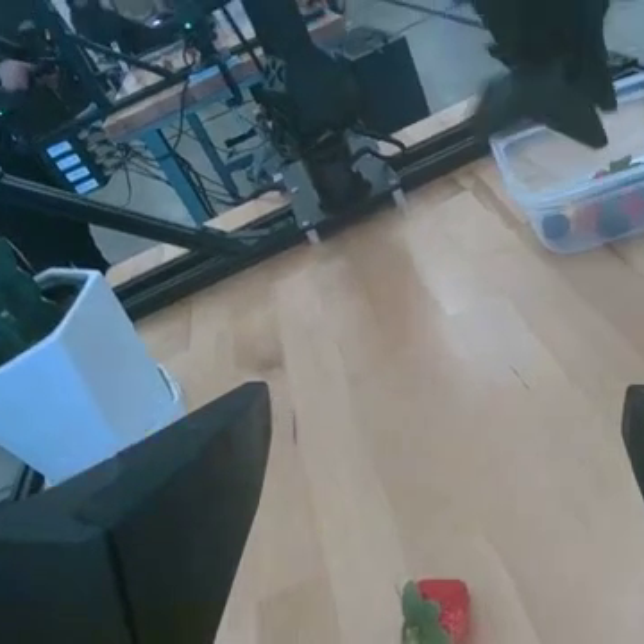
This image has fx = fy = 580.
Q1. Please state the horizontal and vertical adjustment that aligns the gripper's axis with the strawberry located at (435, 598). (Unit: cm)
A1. Move the gripper 0.5 centimetres to the right and 16.6 centimetres down.

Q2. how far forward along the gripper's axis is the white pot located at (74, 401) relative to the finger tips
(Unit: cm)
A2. Around 25.8 centimetres forward.

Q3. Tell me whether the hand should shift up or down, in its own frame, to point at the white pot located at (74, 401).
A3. For pointing at the white pot located at (74, 401), the required vertical shift in the end effector's frame is down.

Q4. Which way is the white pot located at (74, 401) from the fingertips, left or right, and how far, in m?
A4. It's 0.240 metres to the left.

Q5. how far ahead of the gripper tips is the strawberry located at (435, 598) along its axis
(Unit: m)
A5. Close to 0.115 metres.

